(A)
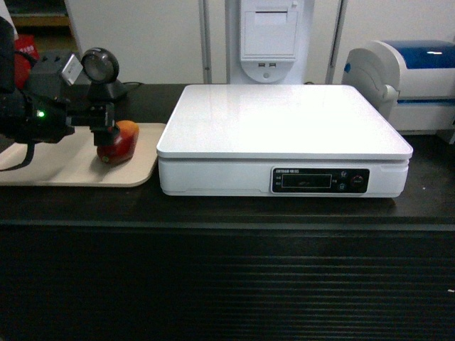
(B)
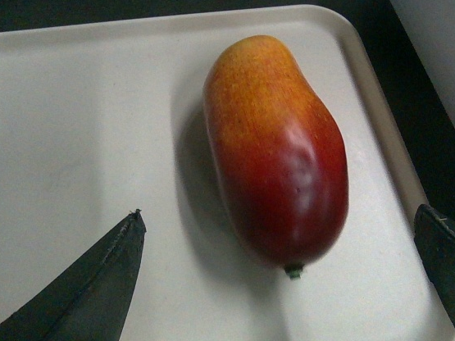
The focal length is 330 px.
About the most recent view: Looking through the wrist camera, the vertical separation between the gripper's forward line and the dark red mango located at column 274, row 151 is 0.7 cm up.
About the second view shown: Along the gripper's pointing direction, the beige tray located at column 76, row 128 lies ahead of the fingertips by 9.4 cm.
